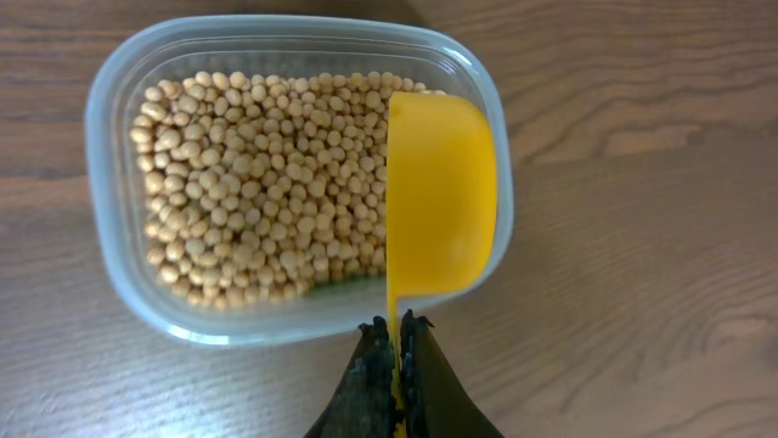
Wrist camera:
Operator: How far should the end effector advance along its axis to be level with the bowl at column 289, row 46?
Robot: 9.6 cm.
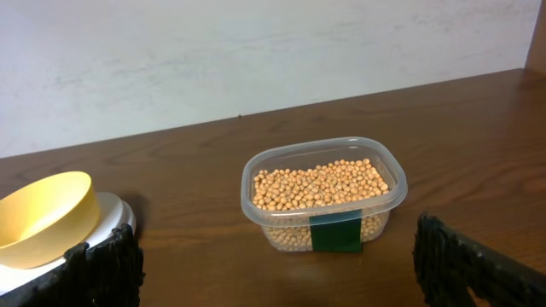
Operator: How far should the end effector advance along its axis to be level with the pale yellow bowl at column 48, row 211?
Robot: 20.3 cm.
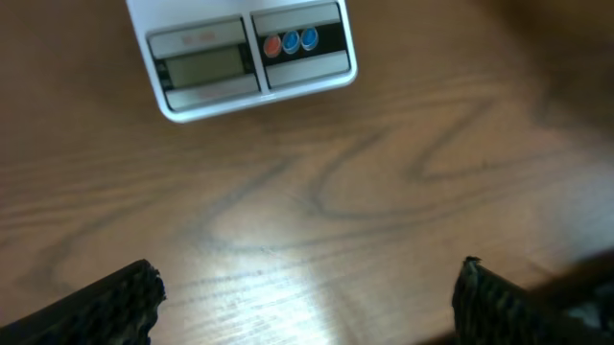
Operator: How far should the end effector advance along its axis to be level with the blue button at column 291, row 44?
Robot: 18.0 cm.
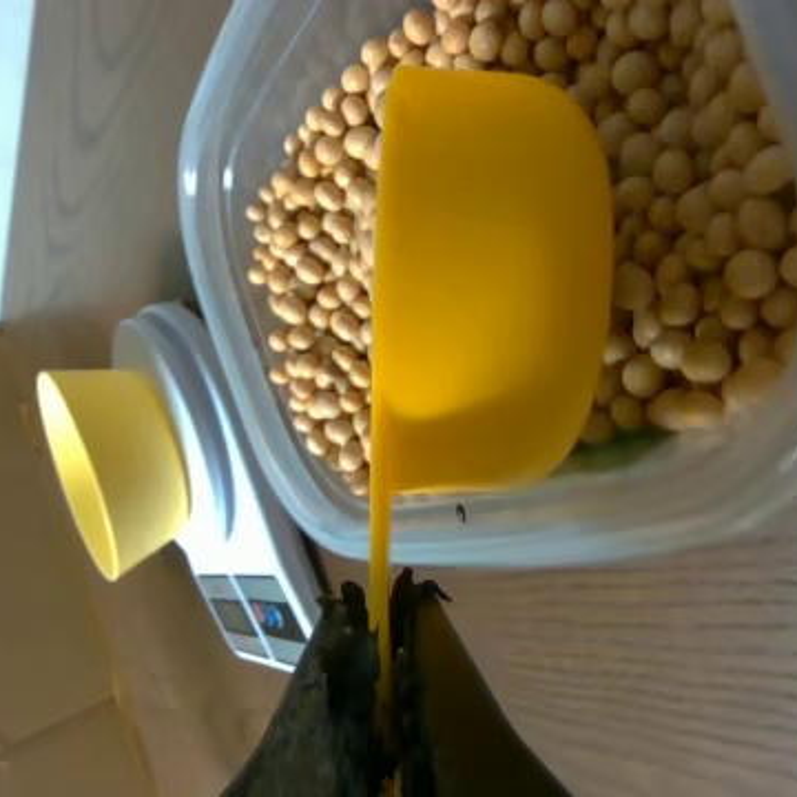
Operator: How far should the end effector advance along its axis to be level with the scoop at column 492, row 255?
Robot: 1.7 cm.
